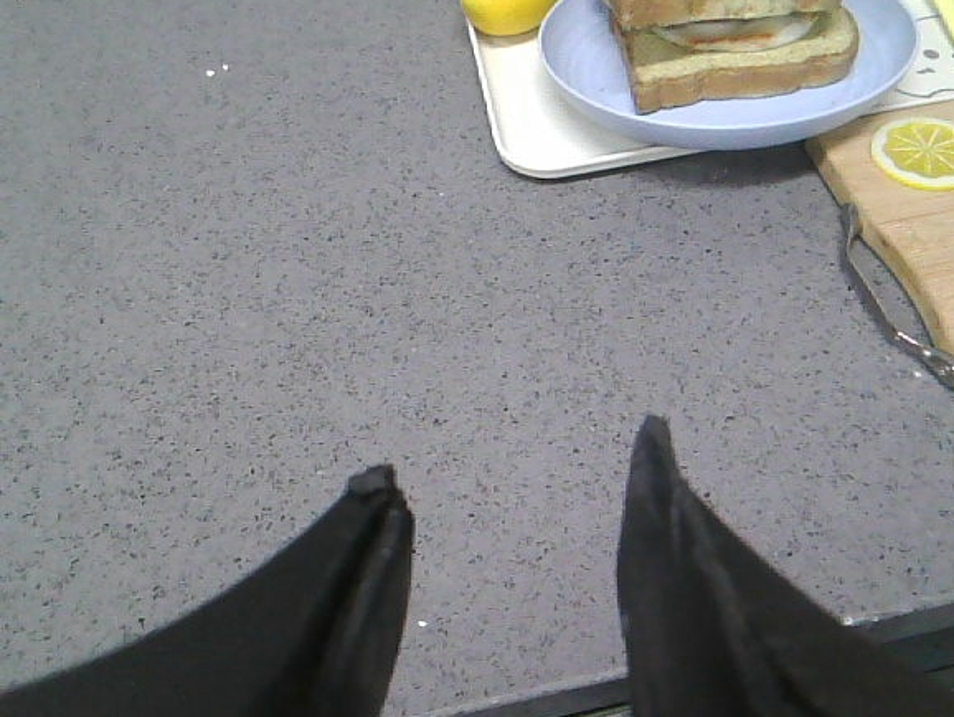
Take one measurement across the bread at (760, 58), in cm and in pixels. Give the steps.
Actual size ~ 13.0 cm
Opposite edges: (628, 66), (854, 54)
Apparent size = sqrt((854 - 628)**2 + (66 - 54)**2) = 226 px
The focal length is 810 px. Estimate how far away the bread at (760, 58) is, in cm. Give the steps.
Distance from the camera = focal length * actual size / apparent size = 810 * 13.0 / 226 = 46.6 cm
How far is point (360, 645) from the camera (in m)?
0.090
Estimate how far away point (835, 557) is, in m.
0.328
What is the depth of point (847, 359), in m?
0.386
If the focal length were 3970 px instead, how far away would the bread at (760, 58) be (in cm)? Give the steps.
Distance from the camera = focal length * actual size / apparent size = 3970 * 13.0 / 226 = 228.4 cm
